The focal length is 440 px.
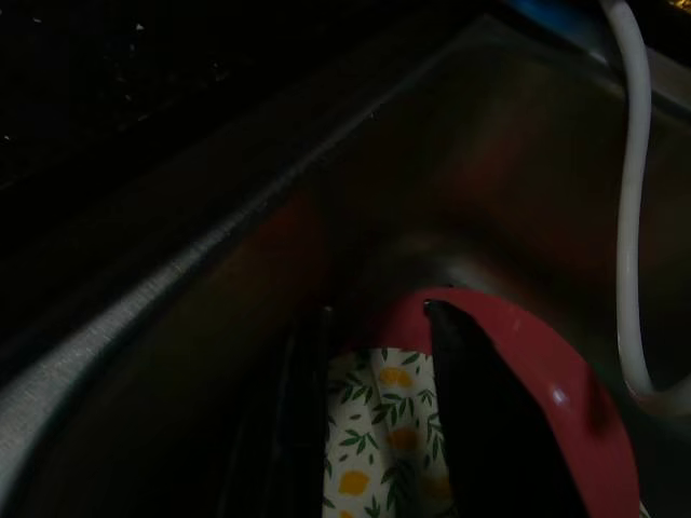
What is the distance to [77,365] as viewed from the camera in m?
0.10

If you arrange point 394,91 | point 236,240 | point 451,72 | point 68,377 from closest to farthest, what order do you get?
point 68,377, point 236,240, point 394,91, point 451,72

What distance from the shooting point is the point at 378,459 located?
9.66 inches

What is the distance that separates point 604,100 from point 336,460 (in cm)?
25.4

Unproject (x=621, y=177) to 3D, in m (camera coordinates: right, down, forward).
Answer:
(0.168, -0.045, 0.263)

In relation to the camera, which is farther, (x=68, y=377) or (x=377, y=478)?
(x=377, y=478)

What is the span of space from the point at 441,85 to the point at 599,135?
4.24 inches

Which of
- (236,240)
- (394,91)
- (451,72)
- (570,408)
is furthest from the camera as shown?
(570,408)

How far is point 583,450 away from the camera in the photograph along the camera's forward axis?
281 mm

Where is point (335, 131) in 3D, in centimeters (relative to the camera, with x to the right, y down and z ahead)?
(-0.4, -4.5, 16.4)

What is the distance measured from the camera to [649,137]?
253 mm

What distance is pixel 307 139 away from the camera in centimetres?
15.4

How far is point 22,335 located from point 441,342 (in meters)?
0.09

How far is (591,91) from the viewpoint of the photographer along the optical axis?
0.822 feet

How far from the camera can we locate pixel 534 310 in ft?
1.12

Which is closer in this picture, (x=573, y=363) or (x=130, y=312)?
(x=130, y=312)

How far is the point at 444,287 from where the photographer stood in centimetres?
33.0

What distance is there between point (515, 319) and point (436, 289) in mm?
62

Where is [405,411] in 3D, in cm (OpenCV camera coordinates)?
(3.7, 9.7, 26.3)

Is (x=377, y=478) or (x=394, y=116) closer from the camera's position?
(x=394, y=116)

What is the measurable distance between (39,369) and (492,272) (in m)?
0.31

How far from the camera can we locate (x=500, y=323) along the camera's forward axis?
12.55 inches

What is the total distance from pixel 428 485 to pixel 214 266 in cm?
19.4
